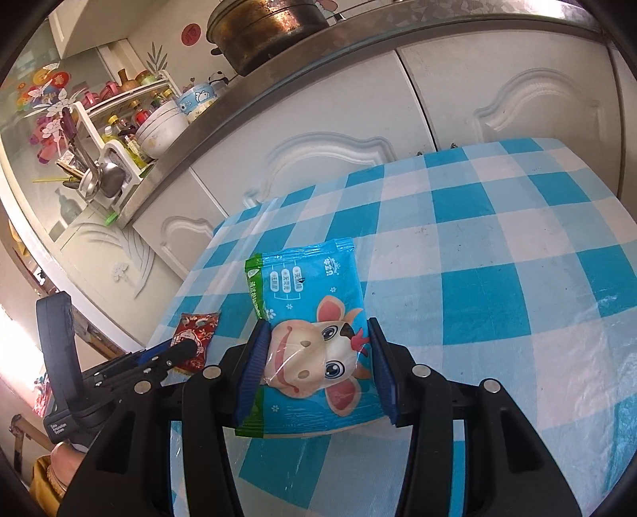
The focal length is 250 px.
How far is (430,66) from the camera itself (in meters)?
0.207

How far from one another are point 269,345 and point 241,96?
324 mm

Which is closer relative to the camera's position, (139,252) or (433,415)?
(433,415)

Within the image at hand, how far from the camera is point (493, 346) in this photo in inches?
4.17

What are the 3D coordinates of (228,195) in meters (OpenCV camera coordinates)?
(-0.178, -0.133, 0.444)

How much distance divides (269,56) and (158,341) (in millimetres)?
553

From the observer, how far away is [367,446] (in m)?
0.102

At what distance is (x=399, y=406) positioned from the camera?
63mm

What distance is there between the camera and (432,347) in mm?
126

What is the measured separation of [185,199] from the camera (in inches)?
18.72

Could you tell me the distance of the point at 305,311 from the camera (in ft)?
0.414

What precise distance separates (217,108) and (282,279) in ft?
1.014

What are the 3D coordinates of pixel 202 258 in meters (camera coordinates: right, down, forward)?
(-0.211, -0.009, 0.405)

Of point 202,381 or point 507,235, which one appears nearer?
point 202,381

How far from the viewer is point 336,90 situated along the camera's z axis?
0.870 feet

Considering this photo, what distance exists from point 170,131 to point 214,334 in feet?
1.459

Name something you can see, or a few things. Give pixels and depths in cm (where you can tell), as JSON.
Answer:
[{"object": "cartoon cow", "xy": [314, 338], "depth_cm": 11.5}, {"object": "red wrapper", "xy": [197, 334], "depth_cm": 23.2}, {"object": "dish rack", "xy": [111, 158]}]
